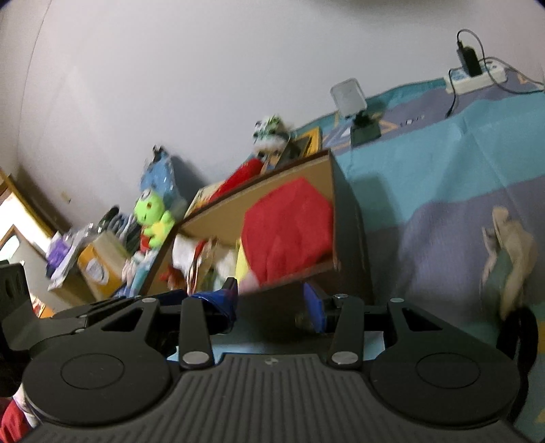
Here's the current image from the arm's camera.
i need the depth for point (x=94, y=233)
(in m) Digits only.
0.732
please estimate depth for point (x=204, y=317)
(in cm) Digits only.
8.3
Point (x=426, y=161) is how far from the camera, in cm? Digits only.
33.6
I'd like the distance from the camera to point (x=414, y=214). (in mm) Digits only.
283
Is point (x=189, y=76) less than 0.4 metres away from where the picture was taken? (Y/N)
N
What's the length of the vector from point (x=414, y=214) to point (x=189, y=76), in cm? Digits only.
67.6
